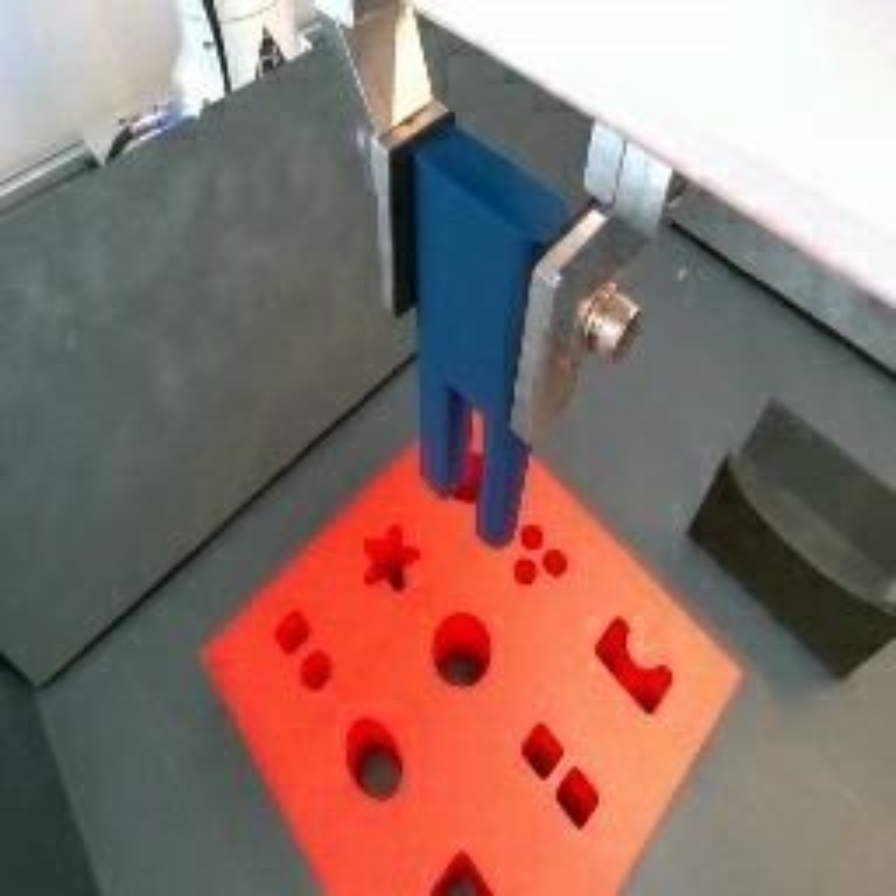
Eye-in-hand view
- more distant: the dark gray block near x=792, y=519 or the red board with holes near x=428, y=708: the dark gray block
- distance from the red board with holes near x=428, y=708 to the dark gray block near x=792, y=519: 29.6 cm
